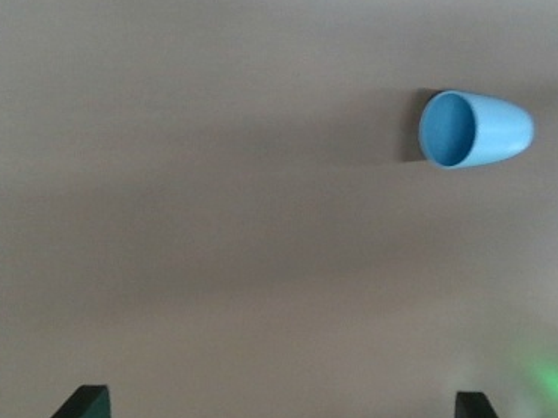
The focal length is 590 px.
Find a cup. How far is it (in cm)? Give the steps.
Pixel: (468, 129)
Edge pixels: (476, 94), (476, 165)
Size in pixels = 165 - 94 = 71 px
Actual size ≈ 7.0 cm
Depth = focal length * actual size / size in pixels = 590 * 7.0 / 71 = 58.2 cm
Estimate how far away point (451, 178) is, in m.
0.671
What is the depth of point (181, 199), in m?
0.520
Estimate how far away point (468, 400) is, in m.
0.143
